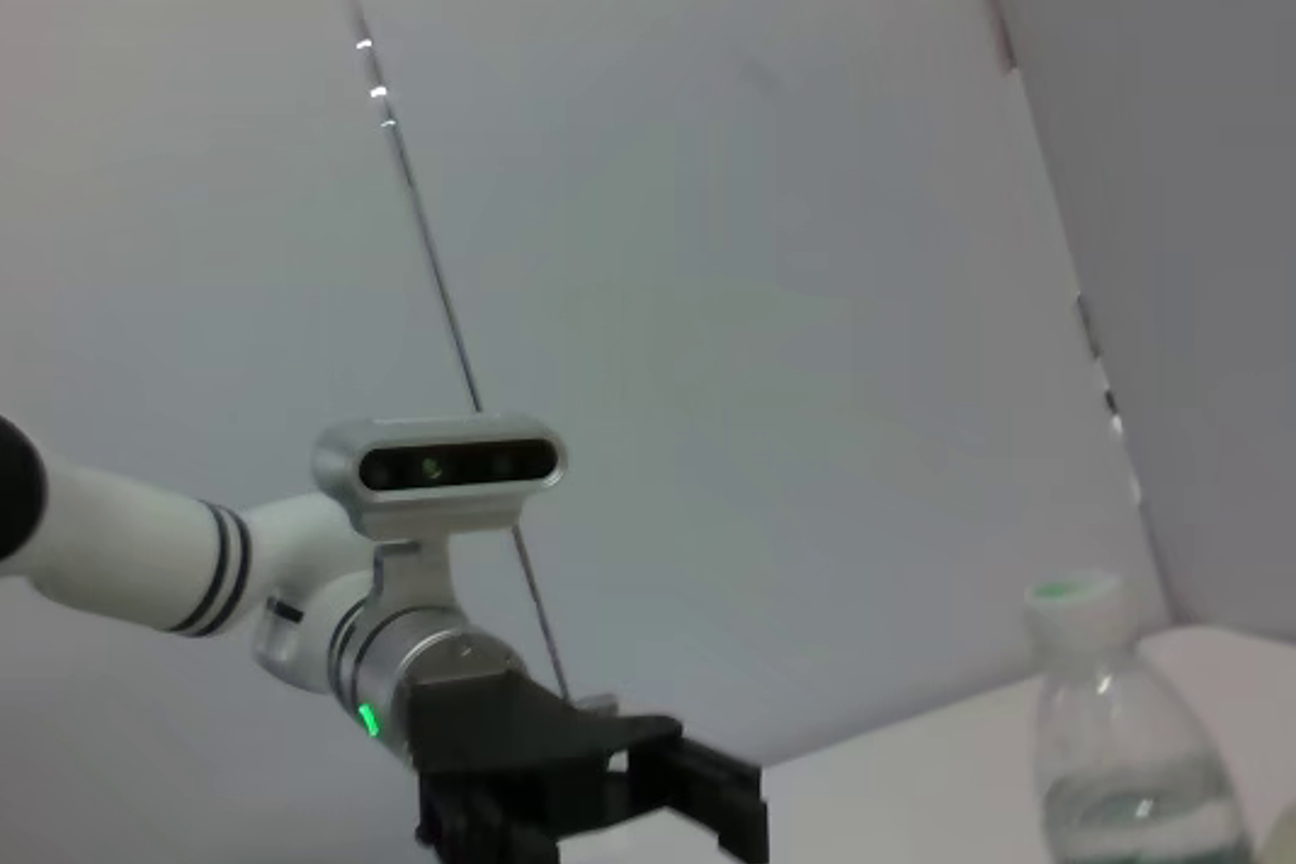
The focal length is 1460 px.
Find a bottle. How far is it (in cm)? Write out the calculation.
Position in the image: (1141, 816)
Endpoints: (1041, 799), (1217, 752)
Size in pixels = sqrt((1217 - 1041)**2 + (799 - 752)**2) = 182 px
Physical size ~ 5.6 cm
Distance = focal length * physical size / size in pixels = 1460 * 5.6 / 182 = 44.9 cm
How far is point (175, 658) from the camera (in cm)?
88.2
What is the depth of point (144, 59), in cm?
86.5
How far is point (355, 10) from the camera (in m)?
0.881
